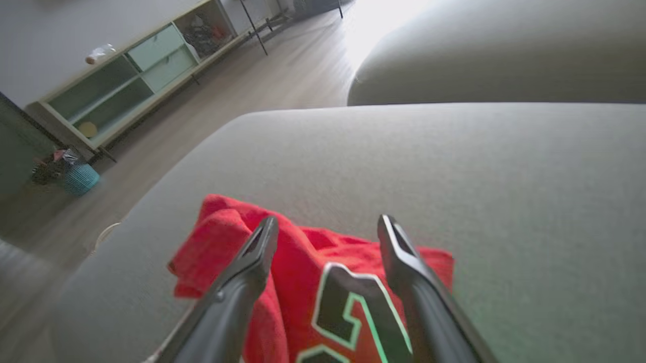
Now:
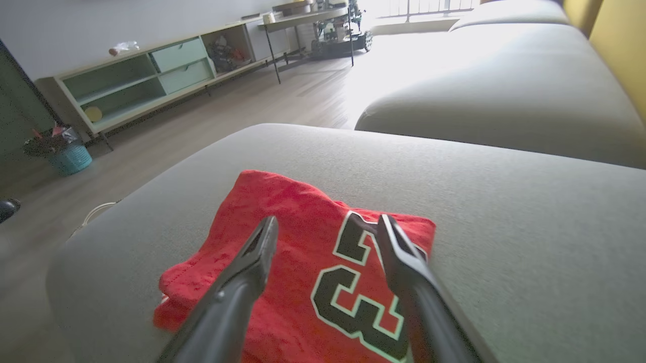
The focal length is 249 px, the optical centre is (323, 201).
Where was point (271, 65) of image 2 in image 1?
[254, 37]
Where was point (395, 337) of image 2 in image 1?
out of view
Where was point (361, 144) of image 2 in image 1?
[351, 130]
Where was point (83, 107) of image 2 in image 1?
[75, 125]
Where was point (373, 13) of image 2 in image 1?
out of view
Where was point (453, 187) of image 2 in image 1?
[473, 182]
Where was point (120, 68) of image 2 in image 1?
[102, 76]
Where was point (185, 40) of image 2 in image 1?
[158, 30]
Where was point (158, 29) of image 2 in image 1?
[130, 25]
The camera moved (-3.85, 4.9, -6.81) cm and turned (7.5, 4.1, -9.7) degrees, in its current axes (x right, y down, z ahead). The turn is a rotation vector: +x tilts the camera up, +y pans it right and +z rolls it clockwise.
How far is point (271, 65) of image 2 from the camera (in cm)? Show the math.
Same point in image 1: (254, 37)
Lens distortion: small
Corrected for the turn = (254, 37) rotated by (-7.5, -4.1, 9.7) degrees = (265, 68)
Shift in x = 265 - 271 = -6 px, too small to triangulate
Depth by eye ≈ 300.5 cm
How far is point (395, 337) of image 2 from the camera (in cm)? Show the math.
Same point in image 1: out of view, so can't triangulate
Depth by eye ≈ 16.2 cm
